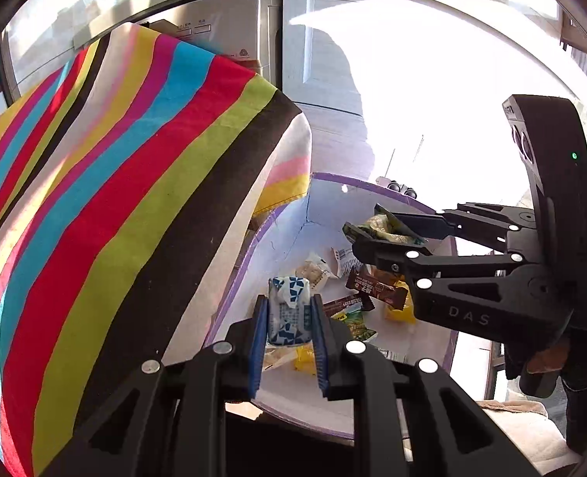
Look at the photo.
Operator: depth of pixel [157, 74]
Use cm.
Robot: 25.4 cm
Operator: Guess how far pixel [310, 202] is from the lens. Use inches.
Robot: 15.9 in
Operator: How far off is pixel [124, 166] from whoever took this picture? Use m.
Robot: 0.185 m
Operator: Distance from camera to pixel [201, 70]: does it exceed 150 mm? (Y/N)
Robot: Y
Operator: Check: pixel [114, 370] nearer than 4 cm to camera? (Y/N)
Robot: N
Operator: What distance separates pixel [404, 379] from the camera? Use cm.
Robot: 6.5 cm
